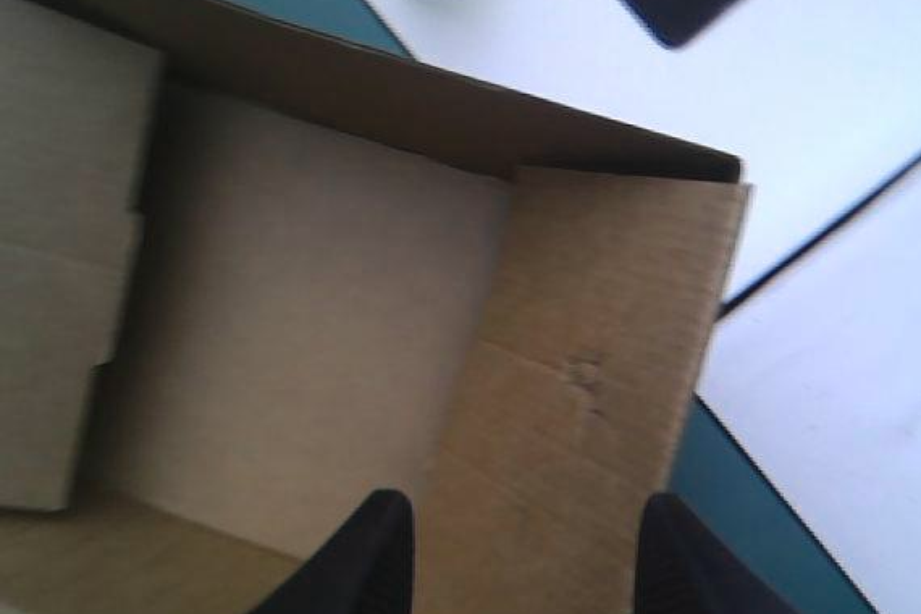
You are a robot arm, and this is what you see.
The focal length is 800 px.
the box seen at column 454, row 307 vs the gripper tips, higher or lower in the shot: higher
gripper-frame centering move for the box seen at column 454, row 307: 0.029 metres left and 0.037 metres down
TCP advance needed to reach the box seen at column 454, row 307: 0.227 metres
